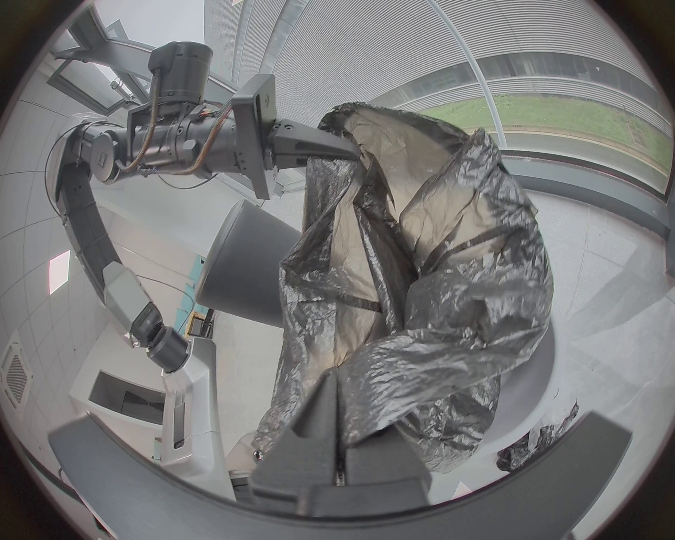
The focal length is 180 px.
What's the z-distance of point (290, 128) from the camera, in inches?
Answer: 4.8 in.
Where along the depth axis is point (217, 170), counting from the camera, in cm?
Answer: 13.0 cm.
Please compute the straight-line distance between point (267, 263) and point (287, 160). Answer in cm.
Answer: 32.4 cm.
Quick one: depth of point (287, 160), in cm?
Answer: 14.3 cm.
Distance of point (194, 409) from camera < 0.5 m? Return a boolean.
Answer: True
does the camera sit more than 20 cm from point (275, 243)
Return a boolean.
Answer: True
